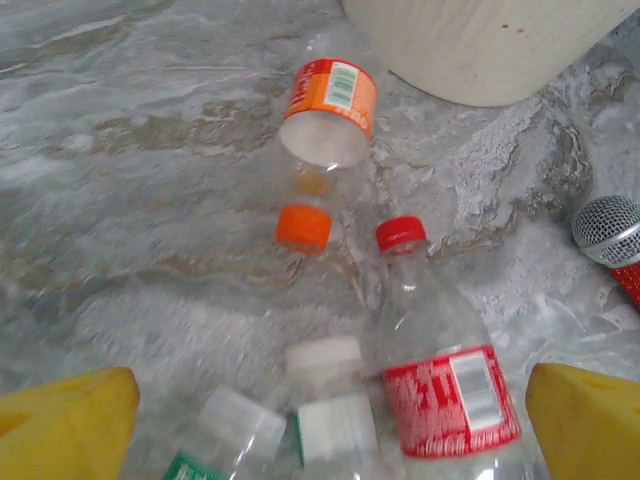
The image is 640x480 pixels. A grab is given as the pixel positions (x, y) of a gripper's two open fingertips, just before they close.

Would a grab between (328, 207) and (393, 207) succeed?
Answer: No

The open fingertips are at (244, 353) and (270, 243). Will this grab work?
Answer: No

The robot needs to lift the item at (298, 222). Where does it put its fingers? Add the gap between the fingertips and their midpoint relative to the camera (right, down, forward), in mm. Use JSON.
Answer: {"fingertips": [[285, 291], [310, 194]], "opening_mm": 65, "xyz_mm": [-16, 0, 240]}

